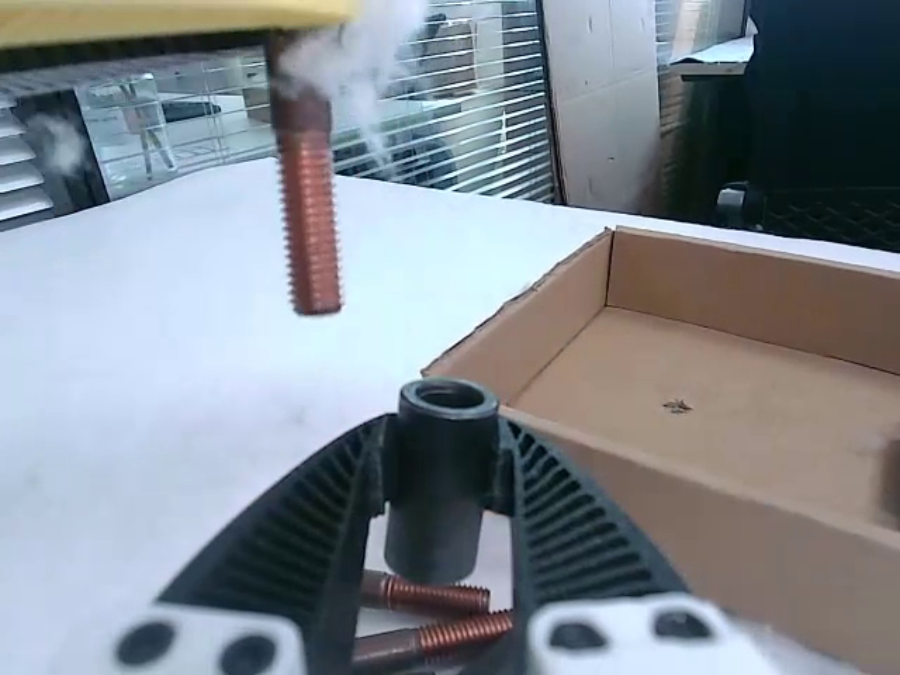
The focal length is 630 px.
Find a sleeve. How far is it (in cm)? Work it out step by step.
Position in the image: (447, 480)
Endpoints: (442, 378), (442, 584)
Size in the image = 584 - 378 = 206 px
Actual size ≈ 4.1 cm
Distance = focal length * actual size / size in the image = 630 * 4.1 / 206 = 12.5 cm
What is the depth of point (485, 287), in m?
0.39
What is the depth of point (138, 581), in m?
0.20
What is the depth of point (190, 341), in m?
0.36
